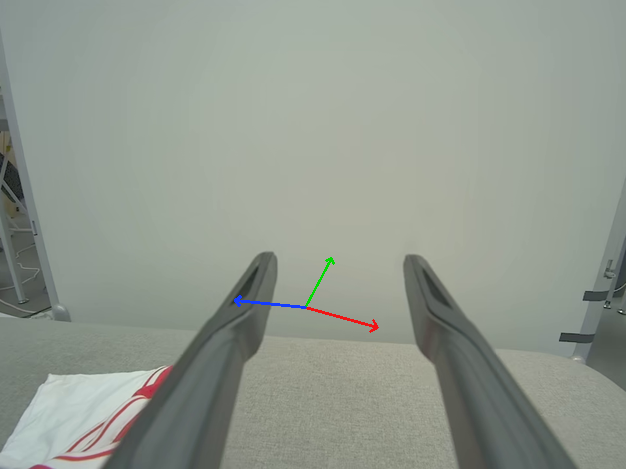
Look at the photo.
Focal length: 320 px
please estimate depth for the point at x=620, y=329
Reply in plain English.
Measured from the camera, the point at x=620, y=329 is 120.2 centimetres away.
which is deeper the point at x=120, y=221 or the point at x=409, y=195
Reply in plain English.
Of the point at x=120, y=221 and the point at x=409, y=195, the one sitting further away is the point at x=120, y=221.
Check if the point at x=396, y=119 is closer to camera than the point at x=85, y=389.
no
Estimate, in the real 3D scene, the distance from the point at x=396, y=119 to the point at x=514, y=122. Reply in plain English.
A straight line from the point at x=396, y=119 to the point at x=514, y=122 would be 19.4 centimetres long.
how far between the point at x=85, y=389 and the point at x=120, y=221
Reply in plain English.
The segment joining the point at x=85, y=389 and the point at x=120, y=221 has a length of 42.7 centimetres.
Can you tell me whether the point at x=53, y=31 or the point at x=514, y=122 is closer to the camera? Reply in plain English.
Out of the point at x=53, y=31 and the point at x=514, y=122, closest to the camera is the point at x=514, y=122.
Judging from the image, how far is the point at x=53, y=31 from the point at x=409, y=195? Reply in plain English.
The real-world distance between the point at x=53, y=31 and the point at x=409, y=195 is approximately 73.8 centimetres.
